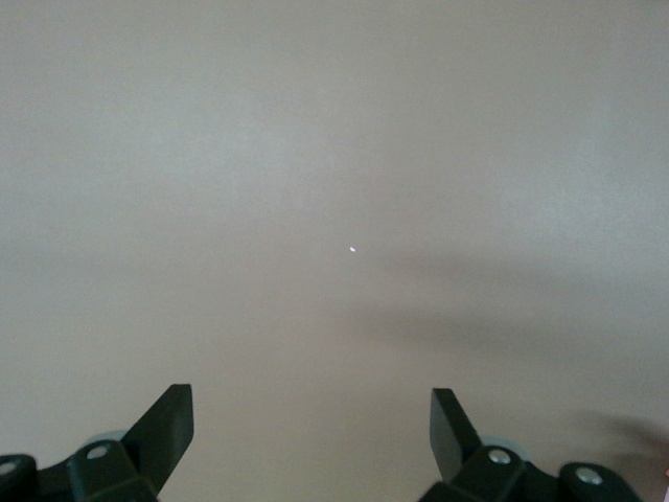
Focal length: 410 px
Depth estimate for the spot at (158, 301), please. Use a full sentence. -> The estimated depth of the spot at (158, 301) from the camera is 0.575 meters.
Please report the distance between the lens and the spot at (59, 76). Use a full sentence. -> The distance from the camera to the spot at (59, 76) is 0.541 meters.
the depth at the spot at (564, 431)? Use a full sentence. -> The camera sees the spot at (564, 431) at a depth of 0.585 meters.
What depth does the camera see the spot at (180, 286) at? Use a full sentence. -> The estimated depth of the spot at (180, 286) from the camera is 0.572 meters.
